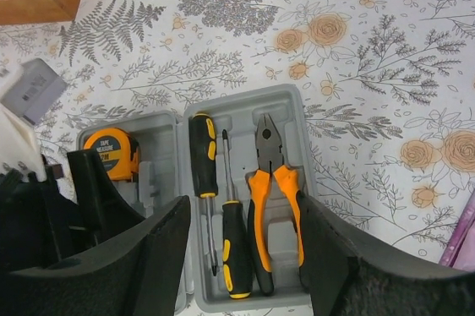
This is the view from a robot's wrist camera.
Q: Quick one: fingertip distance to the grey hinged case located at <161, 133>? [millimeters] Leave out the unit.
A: 237
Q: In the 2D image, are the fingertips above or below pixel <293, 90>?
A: below
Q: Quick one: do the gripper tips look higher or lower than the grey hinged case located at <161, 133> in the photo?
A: lower
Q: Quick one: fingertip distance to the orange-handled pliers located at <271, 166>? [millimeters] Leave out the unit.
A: 162
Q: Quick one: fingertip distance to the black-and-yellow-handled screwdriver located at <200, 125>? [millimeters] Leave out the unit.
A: 190
